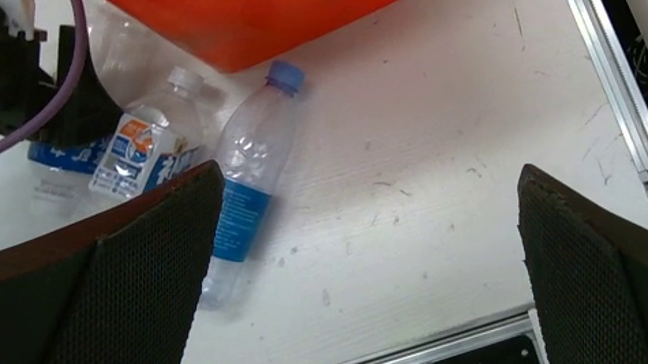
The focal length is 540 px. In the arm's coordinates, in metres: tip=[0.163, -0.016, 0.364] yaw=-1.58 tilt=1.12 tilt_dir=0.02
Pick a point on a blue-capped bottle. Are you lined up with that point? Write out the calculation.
Blue-capped bottle: pixel (255, 143)
Spot straight below the gripper: (407, 223)
Gap right in the picture: about -0.134 m
Gap up in the picture: about 0.067 m
Picture right, in the arm's axes = (cos(yaw), sin(yaw)) = (cos(-1.58), sin(-1.58)) = (-0.009, -1.000)
Picture up, in the arm's axes = (-sin(yaw), cos(yaw)) = (1.000, -0.009)
Move = gap right * picture right + gap up * picture up = -0.134 * (-0.009, -1.000) + 0.067 * (1.000, -0.009) = (0.068, 0.133) m
Target = tip + move = (0.163, -0.016) + (0.068, 0.133) = (0.231, 0.117) m
Distance to move = sqrt(0.068^2 + 0.133^2) = 0.149 m
Lined up (within 0.02 m)? 0.149 >= 0.02, so no
